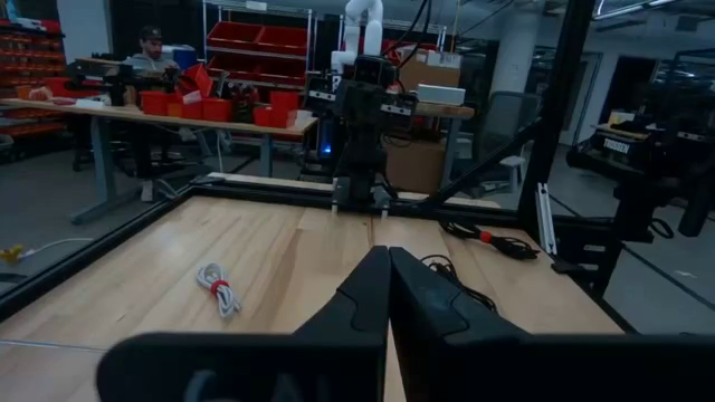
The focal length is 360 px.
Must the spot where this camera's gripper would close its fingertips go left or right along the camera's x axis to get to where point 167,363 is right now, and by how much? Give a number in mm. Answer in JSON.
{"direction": "left", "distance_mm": 29}

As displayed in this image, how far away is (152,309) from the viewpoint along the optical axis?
42.0cm

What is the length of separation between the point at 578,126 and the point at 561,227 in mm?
4931

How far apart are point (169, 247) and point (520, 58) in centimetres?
483.7

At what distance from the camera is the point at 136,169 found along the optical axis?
3.04 m

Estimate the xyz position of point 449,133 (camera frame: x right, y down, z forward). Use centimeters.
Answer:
(61.8, -49.0, 249.9)

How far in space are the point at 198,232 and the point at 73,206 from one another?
111.73 inches

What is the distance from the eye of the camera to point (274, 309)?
443mm

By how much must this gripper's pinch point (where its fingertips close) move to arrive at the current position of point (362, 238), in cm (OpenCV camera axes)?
(-0.6, 4.3, 55.6)

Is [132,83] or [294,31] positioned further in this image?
[294,31]

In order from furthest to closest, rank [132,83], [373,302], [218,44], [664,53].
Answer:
[664,53]
[218,44]
[132,83]
[373,302]

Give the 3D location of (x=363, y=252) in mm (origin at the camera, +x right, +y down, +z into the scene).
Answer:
(6, 82, 612)

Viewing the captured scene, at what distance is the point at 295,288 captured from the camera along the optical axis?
49.3 centimetres

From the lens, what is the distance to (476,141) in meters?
2.95

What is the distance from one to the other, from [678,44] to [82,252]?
6280 mm

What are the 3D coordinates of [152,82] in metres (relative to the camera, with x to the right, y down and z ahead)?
(-1.408, -0.829, 2.431)

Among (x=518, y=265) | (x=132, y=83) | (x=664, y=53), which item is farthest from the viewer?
(x=664, y=53)

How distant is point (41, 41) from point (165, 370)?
517.3 centimetres

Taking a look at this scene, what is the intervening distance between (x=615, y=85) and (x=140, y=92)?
5411mm

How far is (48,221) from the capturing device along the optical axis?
2452 mm

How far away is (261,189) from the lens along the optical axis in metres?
0.83

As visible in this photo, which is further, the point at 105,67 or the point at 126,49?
the point at 126,49

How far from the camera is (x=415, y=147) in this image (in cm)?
271.3

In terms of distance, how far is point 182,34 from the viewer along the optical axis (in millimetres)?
4092

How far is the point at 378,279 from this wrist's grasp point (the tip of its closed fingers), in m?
0.03

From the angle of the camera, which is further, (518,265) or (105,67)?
(105,67)

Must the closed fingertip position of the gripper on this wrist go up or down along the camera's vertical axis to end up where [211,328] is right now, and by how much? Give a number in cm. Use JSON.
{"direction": "down", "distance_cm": 11.9}
